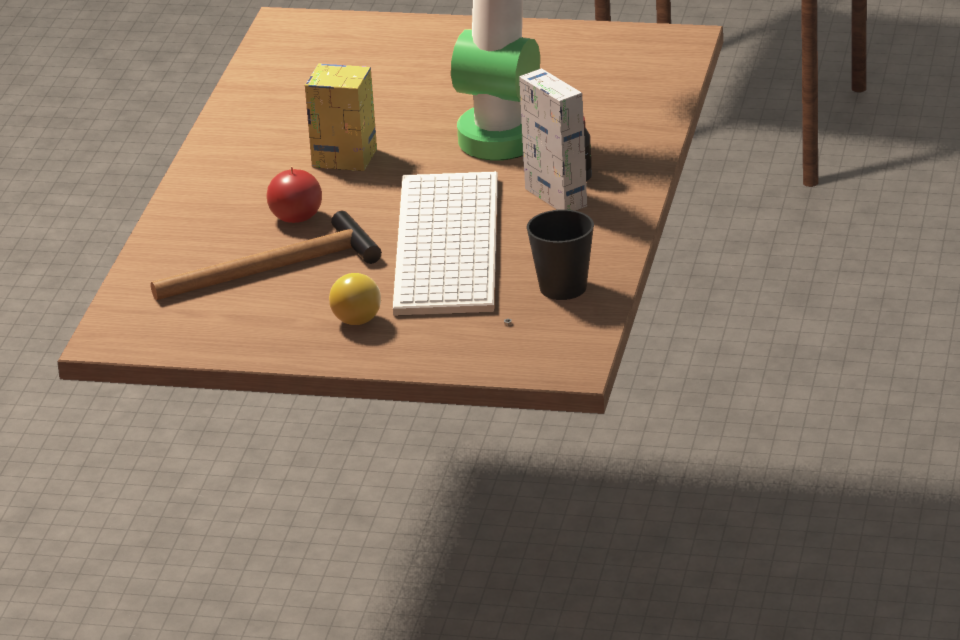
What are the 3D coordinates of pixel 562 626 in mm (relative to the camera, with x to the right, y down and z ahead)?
(122, 455, 5273)

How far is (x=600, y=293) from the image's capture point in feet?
15.068

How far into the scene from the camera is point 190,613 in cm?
535.3

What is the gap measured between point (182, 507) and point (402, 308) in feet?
3.759

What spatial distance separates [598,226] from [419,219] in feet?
0.787

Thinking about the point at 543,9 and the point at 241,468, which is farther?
the point at 543,9

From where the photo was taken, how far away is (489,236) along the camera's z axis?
15.449 ft

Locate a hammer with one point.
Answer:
(274, 258)

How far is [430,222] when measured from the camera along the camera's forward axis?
186.77 inches

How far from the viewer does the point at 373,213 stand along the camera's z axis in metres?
4.809

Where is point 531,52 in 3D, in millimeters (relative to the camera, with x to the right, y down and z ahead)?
(71, -368, 4890)

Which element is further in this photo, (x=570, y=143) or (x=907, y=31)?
(x=907, y=31)

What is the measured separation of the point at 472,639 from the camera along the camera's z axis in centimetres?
525.7

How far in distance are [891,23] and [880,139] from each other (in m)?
0.483

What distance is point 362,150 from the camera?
16.065 ft

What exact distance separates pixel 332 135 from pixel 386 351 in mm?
504

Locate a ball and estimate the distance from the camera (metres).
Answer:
(355, 299), 4.514 metres

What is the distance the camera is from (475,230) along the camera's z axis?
4.725 metres
